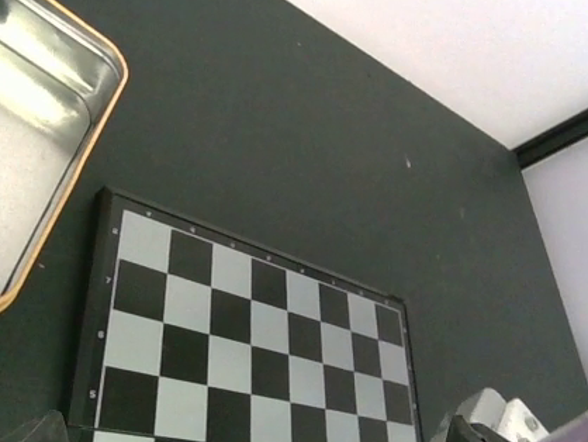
Input: Report the depth value at the surface at <40, 346>. Give it in metres.
Output: around 0.27 meters
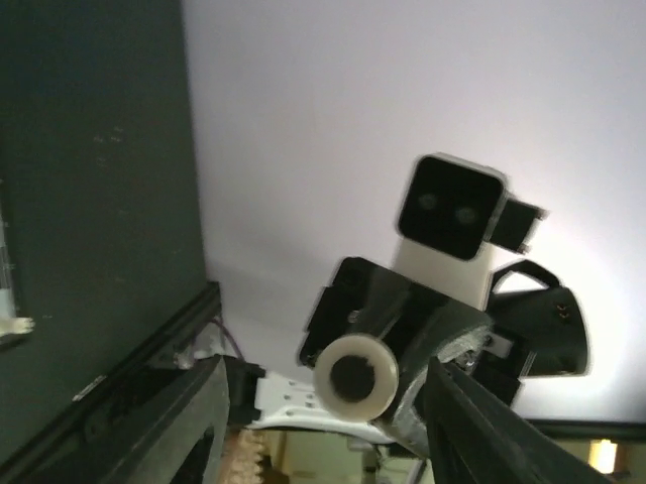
Input: Report the depth value at the surface at <360, 375>. Give it in metres.
Output: around 0.11 meters
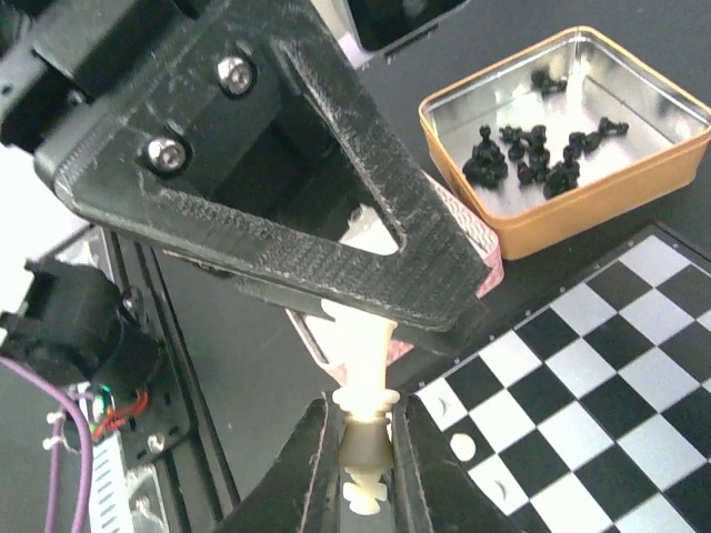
Input: Report the depth value at the surface at <512, 472>. Give it in metres.
Output: around 0.27 meters
